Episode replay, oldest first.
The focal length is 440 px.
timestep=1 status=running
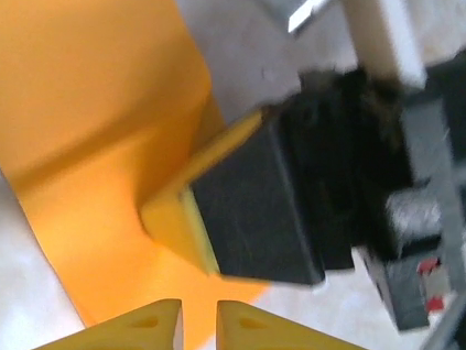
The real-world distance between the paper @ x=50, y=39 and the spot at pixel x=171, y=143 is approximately 6.4 cm.
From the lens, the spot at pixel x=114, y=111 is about 16.9 cm away.
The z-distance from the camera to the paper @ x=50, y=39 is 15.3 cm.
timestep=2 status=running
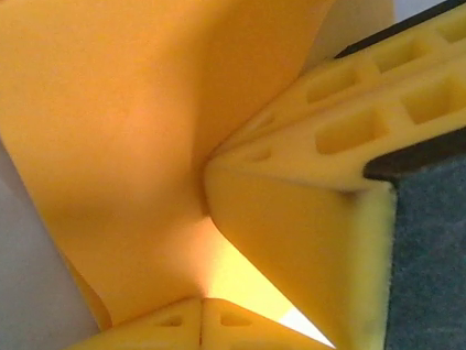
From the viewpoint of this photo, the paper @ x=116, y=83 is 6.7 cm away.
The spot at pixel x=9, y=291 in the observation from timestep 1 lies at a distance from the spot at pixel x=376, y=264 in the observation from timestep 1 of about 11.9 cm.
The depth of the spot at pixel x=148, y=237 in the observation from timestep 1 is 17.7 cm.
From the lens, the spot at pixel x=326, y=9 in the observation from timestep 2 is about 9.4 cm away.
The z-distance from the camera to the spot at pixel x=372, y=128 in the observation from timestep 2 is 6.6 cm.
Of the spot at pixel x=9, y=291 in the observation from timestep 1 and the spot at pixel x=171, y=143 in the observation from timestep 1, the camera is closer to the spot at pixel x=9, y=291 in the observation from timestep 1.
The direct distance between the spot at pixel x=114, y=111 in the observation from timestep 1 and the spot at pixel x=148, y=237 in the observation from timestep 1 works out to 5.3 cm.
